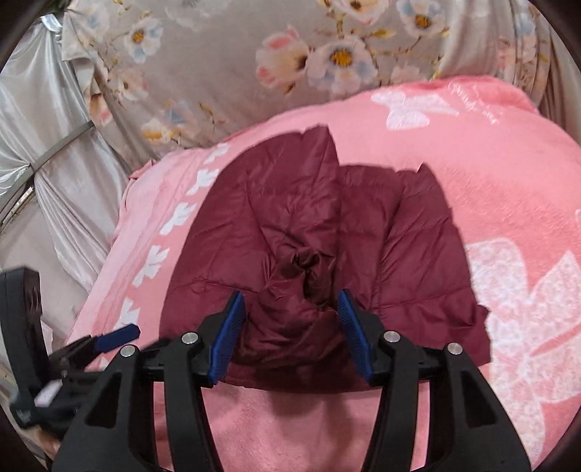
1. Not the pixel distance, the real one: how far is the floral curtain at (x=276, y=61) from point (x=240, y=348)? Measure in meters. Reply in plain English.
It comes to 0.693 m.
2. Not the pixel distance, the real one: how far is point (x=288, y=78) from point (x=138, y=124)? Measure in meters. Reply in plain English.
It comes to 0.608 m.
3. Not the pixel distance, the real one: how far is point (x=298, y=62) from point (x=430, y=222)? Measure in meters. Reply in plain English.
It comes to 0.611 m.
